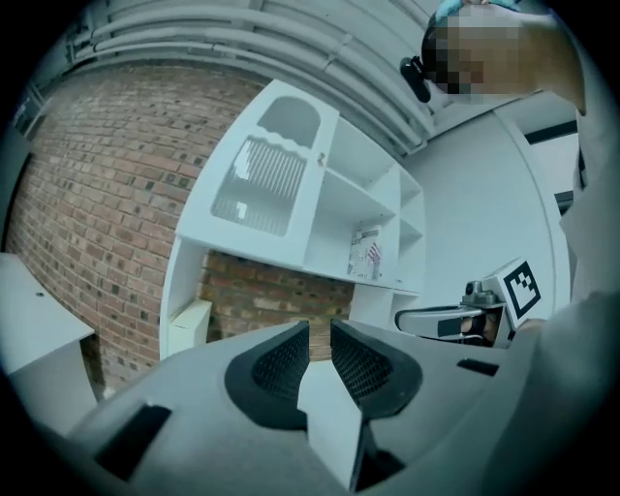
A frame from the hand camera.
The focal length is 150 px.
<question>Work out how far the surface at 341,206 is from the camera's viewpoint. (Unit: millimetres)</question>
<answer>It's about 647 millimetres away.</answer>
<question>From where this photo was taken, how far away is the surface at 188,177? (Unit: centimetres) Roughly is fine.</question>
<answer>The camera is 49 centimetres from the surface at 188,177.</answer>
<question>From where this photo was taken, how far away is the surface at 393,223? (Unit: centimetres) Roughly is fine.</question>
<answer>60 centimetres, roughly.</answer>
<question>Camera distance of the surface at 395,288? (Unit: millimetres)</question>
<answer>Roughly 543 millimetres.</answer>
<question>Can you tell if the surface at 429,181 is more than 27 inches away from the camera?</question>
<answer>yes</answer>
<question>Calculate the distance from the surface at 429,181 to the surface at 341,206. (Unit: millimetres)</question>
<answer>They're about 1019 millimetres apart.</answer>
